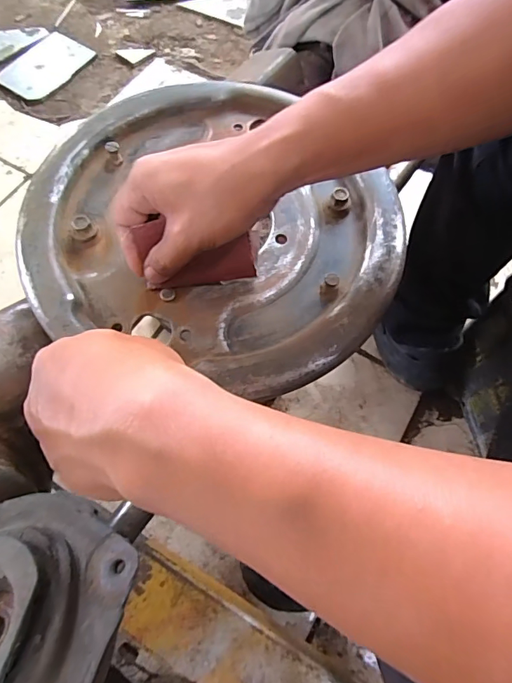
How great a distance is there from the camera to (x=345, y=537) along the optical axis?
0.139m

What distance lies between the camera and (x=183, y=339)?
0.324 meters

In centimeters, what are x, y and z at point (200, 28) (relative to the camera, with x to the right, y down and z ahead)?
(-12.5, -70.2, 98.3)

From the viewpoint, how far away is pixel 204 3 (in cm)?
99.8

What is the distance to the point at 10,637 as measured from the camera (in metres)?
0.202

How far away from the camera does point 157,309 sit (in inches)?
13.05

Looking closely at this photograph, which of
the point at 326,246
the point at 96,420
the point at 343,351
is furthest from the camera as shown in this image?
the point at 326,246

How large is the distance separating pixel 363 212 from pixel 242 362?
0.544 feet

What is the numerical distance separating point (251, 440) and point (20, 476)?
0.253 meters

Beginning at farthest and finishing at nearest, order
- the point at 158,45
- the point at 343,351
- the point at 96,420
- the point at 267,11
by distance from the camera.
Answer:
the point at 158,45, the point at 267,11, the point at 343,351, the point at 96,420

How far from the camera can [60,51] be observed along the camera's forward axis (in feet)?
3.062

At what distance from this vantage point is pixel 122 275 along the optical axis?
1.113 feet

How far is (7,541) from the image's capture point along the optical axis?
23.4cm

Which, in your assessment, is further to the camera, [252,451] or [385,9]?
[385,9]

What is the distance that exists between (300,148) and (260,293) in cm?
11.4

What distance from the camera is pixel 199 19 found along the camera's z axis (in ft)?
3.242

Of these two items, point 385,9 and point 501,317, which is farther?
point 501,317

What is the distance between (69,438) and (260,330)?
0.580ft

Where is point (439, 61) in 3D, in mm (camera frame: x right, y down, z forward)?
(99, -151, 239)

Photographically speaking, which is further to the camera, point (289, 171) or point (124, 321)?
point (124, 321)

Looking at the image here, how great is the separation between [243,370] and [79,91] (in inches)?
34.75

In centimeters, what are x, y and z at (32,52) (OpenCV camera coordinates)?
(-47.5, -61.3, 92.4)

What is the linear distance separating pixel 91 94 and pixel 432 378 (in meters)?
0.859
